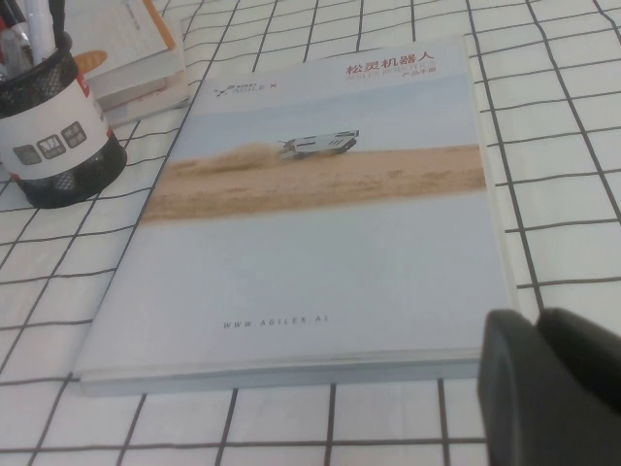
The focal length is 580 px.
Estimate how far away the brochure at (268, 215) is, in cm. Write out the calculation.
Real span ~ 22.0 cm
Endpoints: (141, 222), (491, 205)
Span in pixels = sqrt((491 - 141)**2 + (222 - 205)**2) = 350 px
Distance = focal length * real span / span in pixels = 580 * 22.0 / 350 = 36.5 cm
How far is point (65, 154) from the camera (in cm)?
42.0
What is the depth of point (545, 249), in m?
0.292
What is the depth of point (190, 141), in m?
0.448
